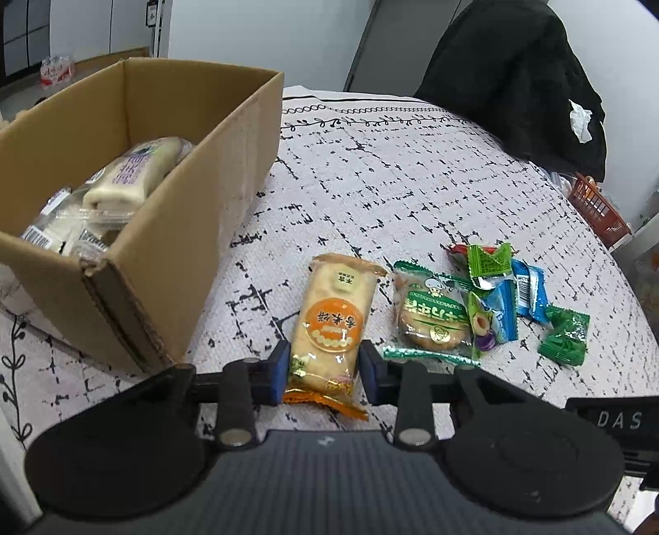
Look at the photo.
How far from the camera would you say the tabletop seen at (412, 185) is? Answer in meters. Write "can't see it" for anything that's not in the picture. Approximately 0.297 meters.
Please tell me the depth of the black coat seen at (515, 82) as seen from the camera. Answer in meters. Write "can't see it" for anything that's not in the picture. 0.381 meters or so.
Does the gap between the lens and the surface at (97, 225) exceed 0.33 meters? Yes or no? No
Point to the long beige-and-orange rice cracker packet. Write "can't see it" for anything that's not in the picture. (334, 325)
